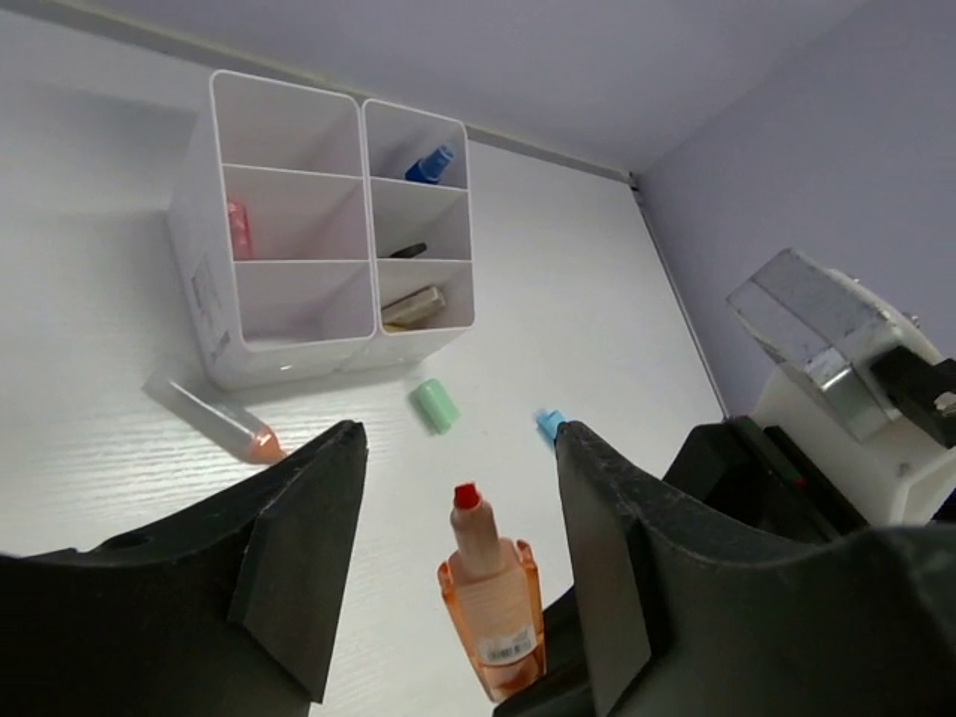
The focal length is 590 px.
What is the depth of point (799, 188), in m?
0.772
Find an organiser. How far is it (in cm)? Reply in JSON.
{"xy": [326, 265], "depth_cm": 37.5}
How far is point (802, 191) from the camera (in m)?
0.770
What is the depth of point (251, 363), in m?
0.359
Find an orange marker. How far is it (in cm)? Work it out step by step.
Location: (224, 421)
Opposite edges: (205, 434), (228, 400)
Size in pixels = sqrt((228 - 205)^2 + (434 - 400)^2) = 41 px
Actual size: about 2.5 cm
Depth = focal length * actual size / size in pixels = 590 * 2.5 / 41 = 36.0 cm
